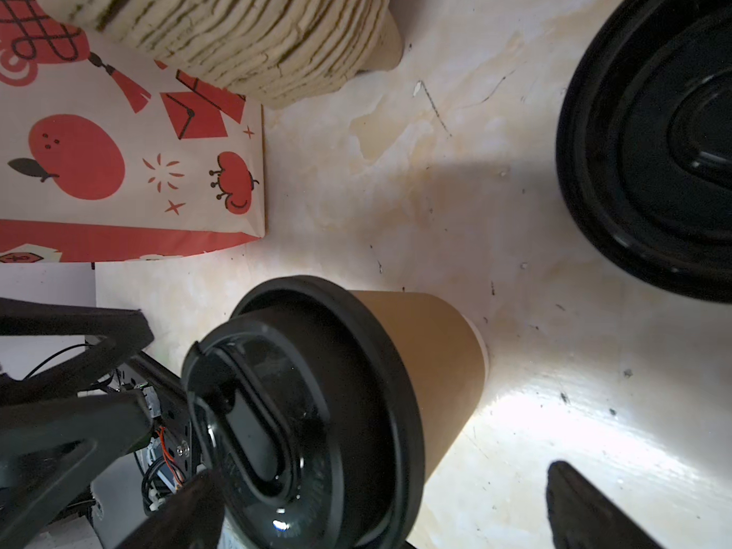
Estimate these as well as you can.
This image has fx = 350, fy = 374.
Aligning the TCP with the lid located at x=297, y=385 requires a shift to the left.
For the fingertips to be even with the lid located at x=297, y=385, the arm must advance 1.2 centimetres.
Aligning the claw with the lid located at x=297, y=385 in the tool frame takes 2.5 centimetres to the left and 2.2 centimetres up.
